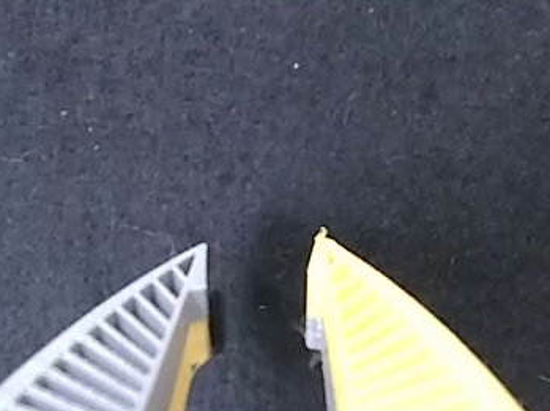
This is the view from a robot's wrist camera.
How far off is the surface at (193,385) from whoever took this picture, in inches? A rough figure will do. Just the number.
5
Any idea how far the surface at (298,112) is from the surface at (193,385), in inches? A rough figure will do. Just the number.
2
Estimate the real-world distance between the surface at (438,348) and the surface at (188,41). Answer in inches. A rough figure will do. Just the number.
3
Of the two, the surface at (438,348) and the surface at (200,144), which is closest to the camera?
surface at (438,348)
